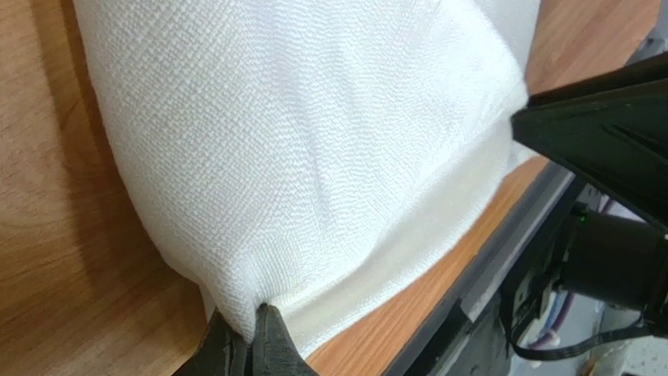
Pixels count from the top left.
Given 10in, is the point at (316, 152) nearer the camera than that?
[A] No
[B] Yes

B

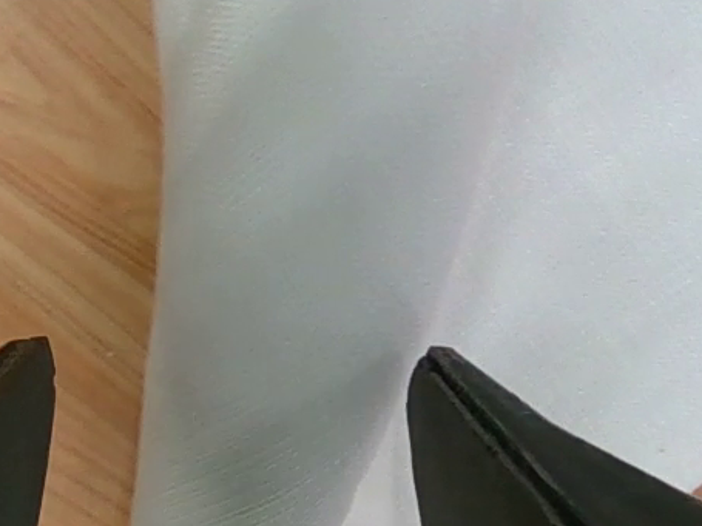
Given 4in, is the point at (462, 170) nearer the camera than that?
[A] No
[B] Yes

A

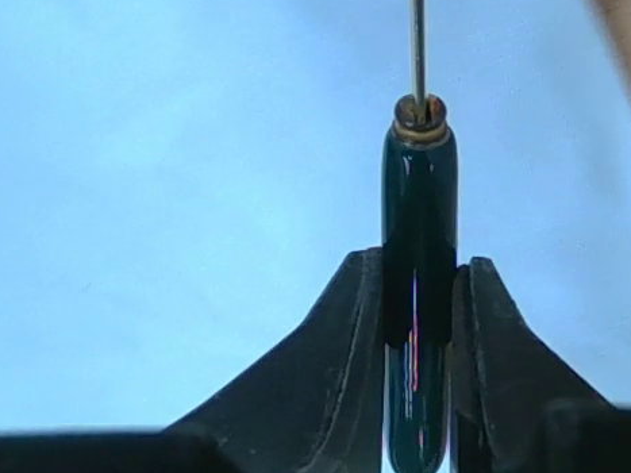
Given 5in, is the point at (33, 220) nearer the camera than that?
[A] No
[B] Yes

A

